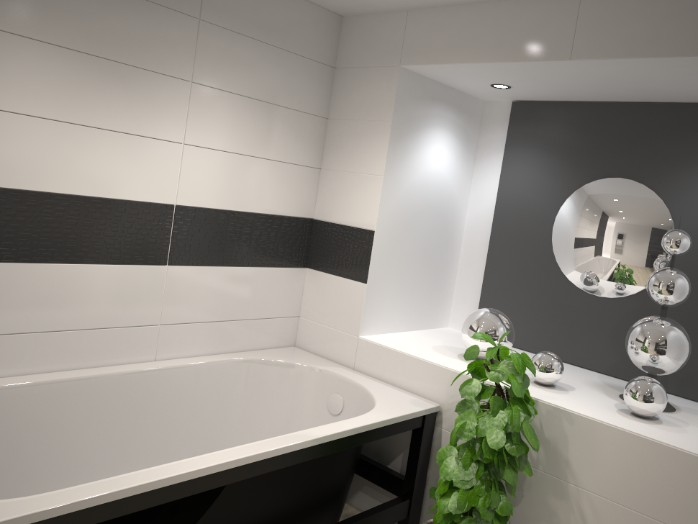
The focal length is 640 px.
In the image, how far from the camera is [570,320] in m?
3.42

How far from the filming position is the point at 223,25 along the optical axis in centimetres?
290

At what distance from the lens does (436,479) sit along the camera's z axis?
9.83ft

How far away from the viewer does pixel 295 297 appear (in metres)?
3.57

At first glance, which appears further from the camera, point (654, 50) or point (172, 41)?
point (172, 41)

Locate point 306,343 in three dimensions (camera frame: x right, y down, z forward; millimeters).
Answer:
(-239, 455, 3582)

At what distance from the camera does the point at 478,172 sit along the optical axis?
151 inches

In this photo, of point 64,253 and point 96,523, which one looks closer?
point 96,523

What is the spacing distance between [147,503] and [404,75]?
230 centimetres

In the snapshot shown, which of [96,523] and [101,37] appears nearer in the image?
[96,523]

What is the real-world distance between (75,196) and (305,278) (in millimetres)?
1396

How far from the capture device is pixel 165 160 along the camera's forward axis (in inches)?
111

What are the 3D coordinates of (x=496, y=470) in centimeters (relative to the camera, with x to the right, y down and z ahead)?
(57, 80, 250)

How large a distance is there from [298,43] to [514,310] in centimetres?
188

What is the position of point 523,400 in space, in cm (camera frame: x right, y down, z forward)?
(67, 53, 248)

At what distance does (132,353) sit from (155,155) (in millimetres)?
895

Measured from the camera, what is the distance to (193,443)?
3.07 meters

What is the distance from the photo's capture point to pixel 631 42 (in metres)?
2.44

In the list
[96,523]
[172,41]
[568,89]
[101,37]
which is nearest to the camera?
[96,523]

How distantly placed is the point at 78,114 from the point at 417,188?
175 cm

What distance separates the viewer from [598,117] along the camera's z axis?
333 centimetres

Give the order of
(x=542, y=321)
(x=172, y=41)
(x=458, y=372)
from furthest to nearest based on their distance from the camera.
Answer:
(x=542, y=321) → (x=458, y=372) → (x=172, y=41)

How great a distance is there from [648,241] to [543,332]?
29.1 inches
